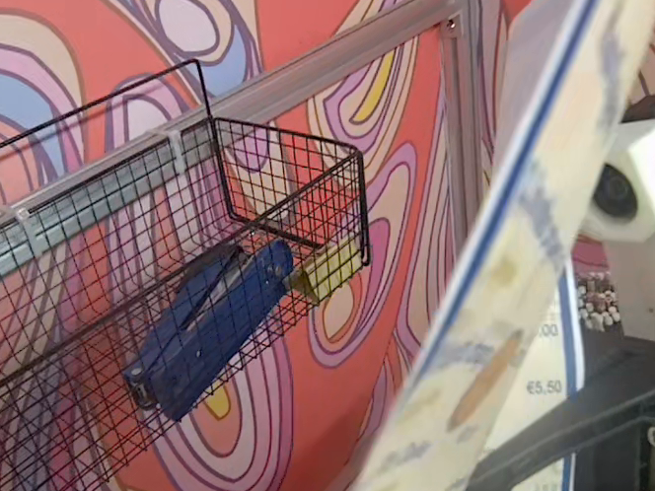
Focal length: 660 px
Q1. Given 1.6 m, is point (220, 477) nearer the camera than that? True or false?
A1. true

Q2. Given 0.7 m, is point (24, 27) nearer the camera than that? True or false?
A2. true

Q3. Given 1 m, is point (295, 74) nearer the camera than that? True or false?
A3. true

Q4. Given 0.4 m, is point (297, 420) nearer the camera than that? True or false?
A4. false

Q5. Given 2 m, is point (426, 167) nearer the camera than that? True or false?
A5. true

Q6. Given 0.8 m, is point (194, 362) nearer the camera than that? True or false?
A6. true

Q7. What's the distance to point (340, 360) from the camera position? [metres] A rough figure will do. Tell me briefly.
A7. Looks like 0.80 m.

